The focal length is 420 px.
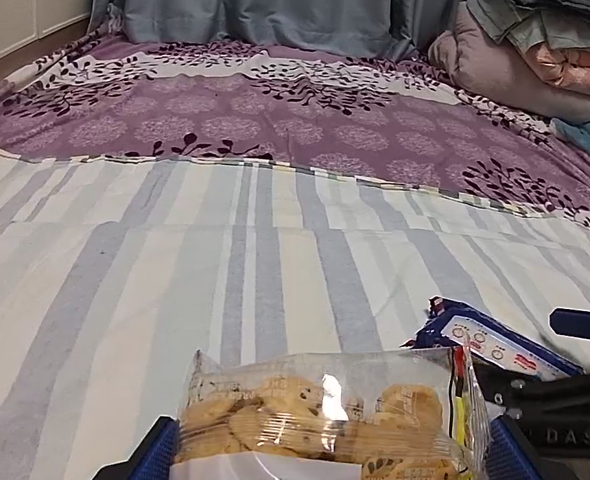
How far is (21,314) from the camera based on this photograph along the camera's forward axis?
23.4cm

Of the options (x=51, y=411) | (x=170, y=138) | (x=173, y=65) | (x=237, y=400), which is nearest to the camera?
(x=237, y=400)

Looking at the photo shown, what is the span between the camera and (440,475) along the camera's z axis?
0.292ft

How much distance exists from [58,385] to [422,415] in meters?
0.187

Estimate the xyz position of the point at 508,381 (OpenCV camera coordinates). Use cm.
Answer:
(10.2, 6.5, 17.5)

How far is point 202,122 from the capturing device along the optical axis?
2.264 feet

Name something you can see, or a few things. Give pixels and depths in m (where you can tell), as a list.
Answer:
- striped bedspread [62, 340]: 0.221 m
- purple floral quilt [267, 120]: 0.724 m
- clear cookie bag [329, 470]

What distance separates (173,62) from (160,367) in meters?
0.967

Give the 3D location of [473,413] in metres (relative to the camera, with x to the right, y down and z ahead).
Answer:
(0.051, 0.048, 0.106)

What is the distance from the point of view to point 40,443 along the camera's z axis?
159 mm

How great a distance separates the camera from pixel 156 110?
719 millimetres

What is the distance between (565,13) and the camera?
912 mm

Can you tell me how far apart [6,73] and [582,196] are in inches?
51.63

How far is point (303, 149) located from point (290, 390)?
57.1cm

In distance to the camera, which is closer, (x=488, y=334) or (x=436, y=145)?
(x=488, y=334)

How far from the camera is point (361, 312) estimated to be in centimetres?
27.2

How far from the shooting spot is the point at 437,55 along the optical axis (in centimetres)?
128.9

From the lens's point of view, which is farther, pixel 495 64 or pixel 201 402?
pixel 495 64
